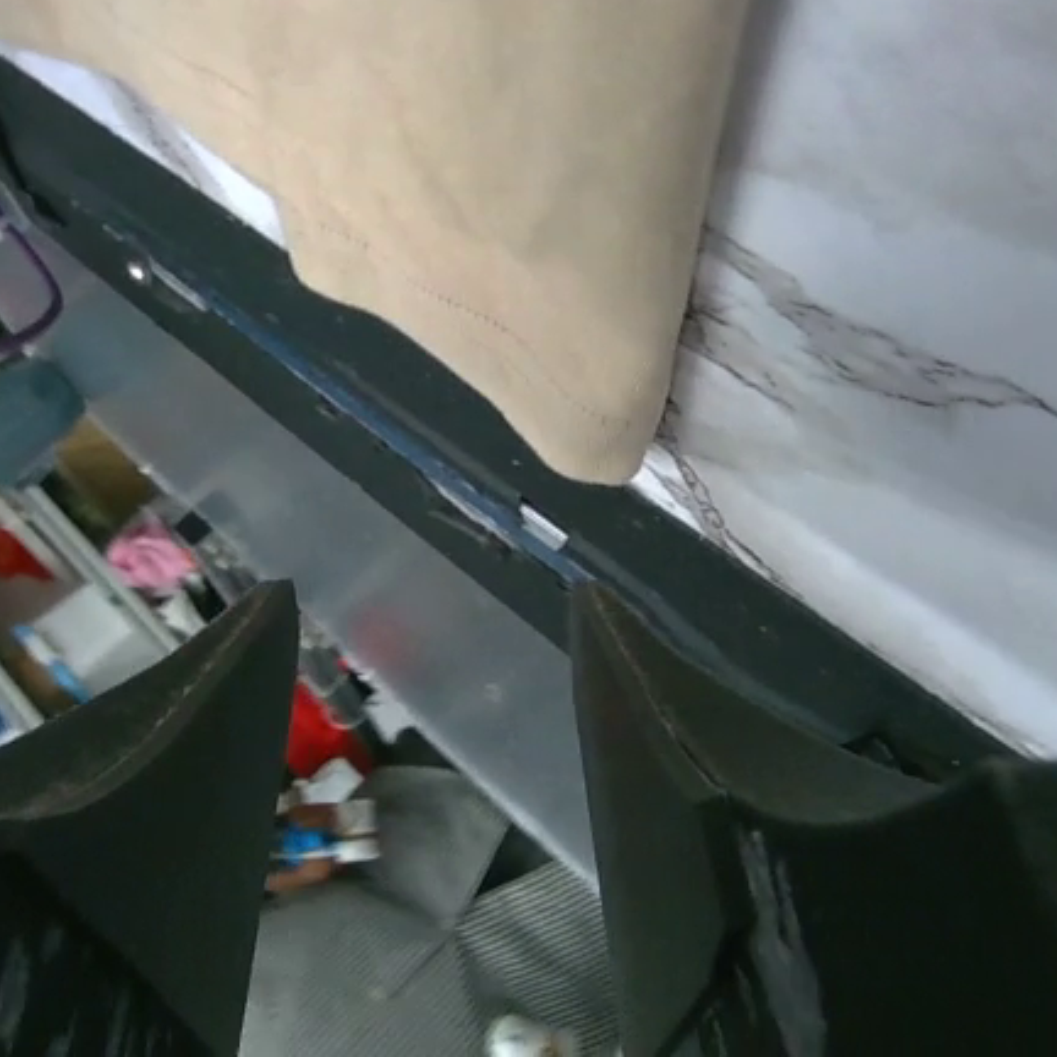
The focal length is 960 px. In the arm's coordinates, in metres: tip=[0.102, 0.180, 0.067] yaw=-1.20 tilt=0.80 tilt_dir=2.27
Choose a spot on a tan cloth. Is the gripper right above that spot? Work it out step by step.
Tan cloth: at (468, 77)
Spot straight below the gripper: (629, 409)
Gap right in the picture ≈ -0.047 m
Gap up in the picture ≈ 0.036 m
Picture right, in the arm's axes = (cos(yaw), sin(yaw)) = (cos(-1.20), sin(-1.20)) = (0.362, -0.932)
Picture up, in the arm's axes = (-sin(yaw), cos(yaw)) = (0.932, 0.362)
Move = gap right × picture right + gap up × picture up = -0.047 × (0.362, -0.932) + 0.036 × (0.932, 0.362) = (0.017, 0.057) m
Target = tip + move = (0.102, 0.180) + (0.017, 0.057) = (0.119, 0.237) m
Length of the move = √(0.017² + 0.057²) = 0.059 m
Lined up (within 0.02 m)? 0.059 ≥ 0.02, so no
